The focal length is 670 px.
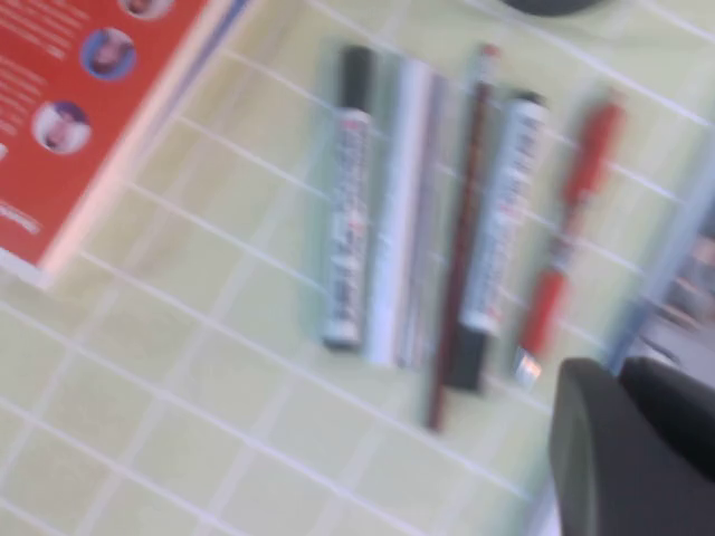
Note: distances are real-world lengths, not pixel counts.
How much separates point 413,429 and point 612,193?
0.147 m

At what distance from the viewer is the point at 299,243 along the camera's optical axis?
0.326 meters

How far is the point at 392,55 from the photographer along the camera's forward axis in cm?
33.3

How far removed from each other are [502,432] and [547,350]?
45 mm

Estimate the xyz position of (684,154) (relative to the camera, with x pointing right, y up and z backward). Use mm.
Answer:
(160, 58, -326)

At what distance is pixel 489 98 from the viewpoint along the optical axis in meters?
0.329

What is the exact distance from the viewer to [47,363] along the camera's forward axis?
0.320 m

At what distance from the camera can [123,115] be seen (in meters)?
0.306

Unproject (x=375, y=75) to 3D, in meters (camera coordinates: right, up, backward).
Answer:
(0.013, 0.098, -0.332)

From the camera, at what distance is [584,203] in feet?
1.042

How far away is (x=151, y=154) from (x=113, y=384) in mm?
112

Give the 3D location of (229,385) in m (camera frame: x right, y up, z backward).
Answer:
(-0.056, -0.052, -0.319)

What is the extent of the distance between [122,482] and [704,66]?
13.38 inches

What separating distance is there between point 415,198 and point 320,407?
0.359ft

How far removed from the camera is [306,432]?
0.317m

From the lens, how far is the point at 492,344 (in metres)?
0.321

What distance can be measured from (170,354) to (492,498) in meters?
0.164

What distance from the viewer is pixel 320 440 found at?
31.6 cm
